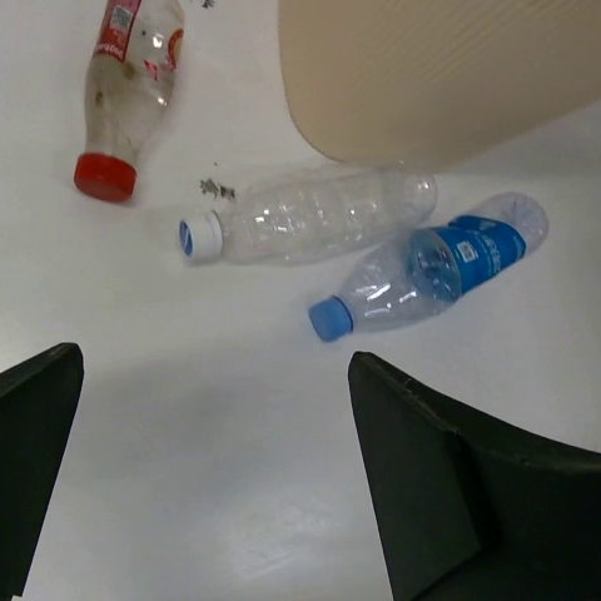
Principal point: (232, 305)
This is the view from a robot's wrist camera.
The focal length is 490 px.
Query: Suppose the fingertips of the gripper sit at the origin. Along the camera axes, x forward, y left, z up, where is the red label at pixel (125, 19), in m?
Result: (0.181, 0.066, 0.210)
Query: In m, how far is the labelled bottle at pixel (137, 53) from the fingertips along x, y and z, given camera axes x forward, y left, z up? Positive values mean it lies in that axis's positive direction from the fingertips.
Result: (0.186, 0.060, 0.190)
